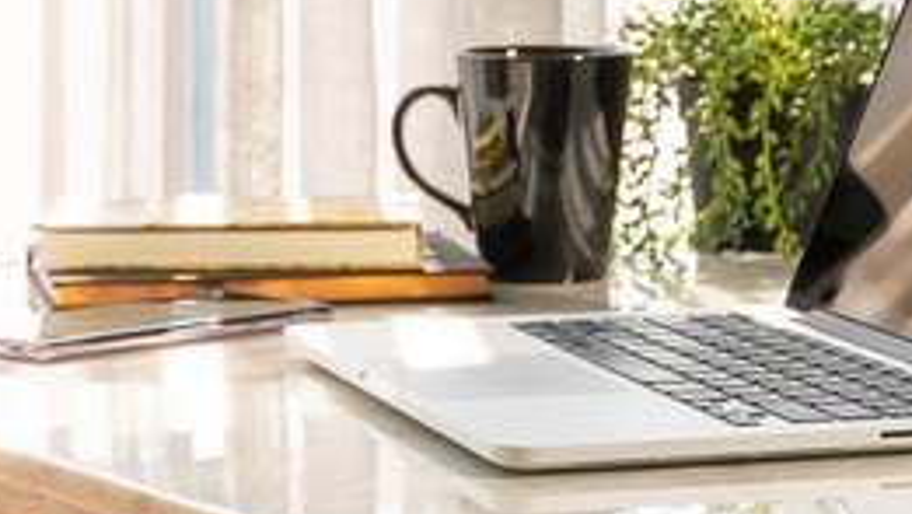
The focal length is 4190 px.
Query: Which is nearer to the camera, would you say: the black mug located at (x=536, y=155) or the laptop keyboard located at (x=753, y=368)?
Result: Should be the laptop keyboard.
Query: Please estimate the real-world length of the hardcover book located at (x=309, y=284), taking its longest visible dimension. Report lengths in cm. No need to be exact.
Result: Somewhere around 21 cm.
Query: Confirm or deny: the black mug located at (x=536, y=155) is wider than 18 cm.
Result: no
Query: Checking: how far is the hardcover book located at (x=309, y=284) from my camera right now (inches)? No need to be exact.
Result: The hardcover book located at (x=309, y=284) sits about 75 in away.
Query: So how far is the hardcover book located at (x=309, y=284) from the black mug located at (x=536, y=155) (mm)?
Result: ~125 mm
